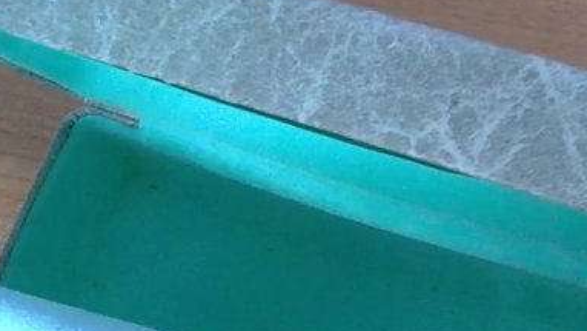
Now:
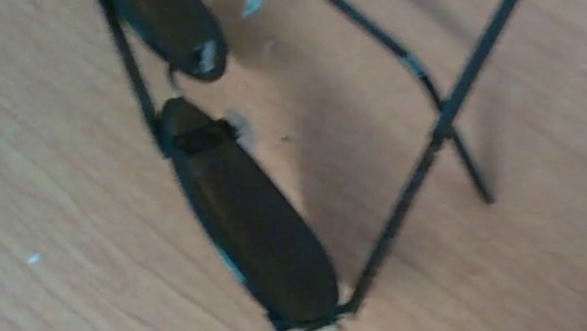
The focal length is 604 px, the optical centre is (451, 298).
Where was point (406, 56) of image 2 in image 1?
out of view
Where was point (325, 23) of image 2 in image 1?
out of view
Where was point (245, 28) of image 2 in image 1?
out of view
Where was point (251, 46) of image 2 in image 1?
out of view
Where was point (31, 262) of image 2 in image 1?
out of view
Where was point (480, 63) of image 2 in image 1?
out of view
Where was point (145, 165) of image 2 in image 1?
out of view
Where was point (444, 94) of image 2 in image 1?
out of view
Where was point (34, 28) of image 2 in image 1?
out of view
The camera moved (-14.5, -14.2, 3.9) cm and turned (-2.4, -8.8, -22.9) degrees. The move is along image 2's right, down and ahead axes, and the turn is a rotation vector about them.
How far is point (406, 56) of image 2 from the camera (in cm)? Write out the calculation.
In image 1: out of view, so can't triangulate
Estimated depth ≈ 18.1 cm
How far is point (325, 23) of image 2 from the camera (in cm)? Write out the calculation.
In image 1: out of view, so can't triangulate
Estimated depth ≈ 18.9 cm
